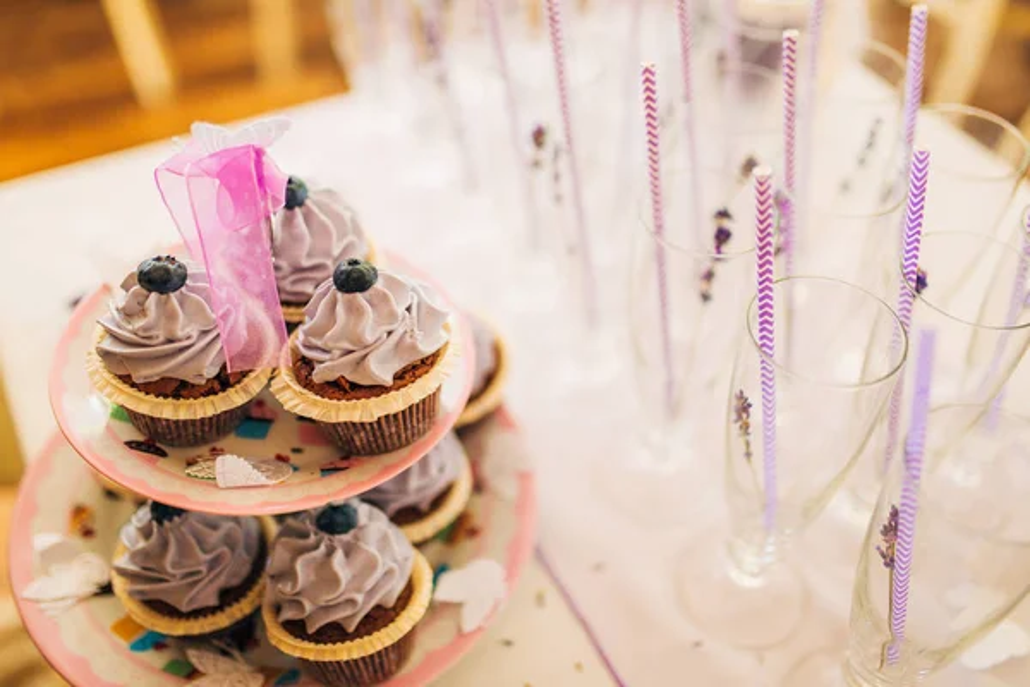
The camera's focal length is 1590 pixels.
The champagne glass at column 804, row 452 has a width of 0.057 metres.
The actual length of the cupcake paper liner at column 359, row 406 is close to 0.071 metres.
The depth at the champagne glass at column 804, row 452 is 0.684 metres.
The cupcake at column 368, row 359 measures 0.067 metres across.
The real-world length of the glass rim at column 823, row 382 comes to approximately 0.065 metres.
Based on the photo, the length of the pink ribbon bow is estimated at 0.100 metres.
Edge to edge, the purple striped straw at column 768, row 330 spans 0.005 metres.
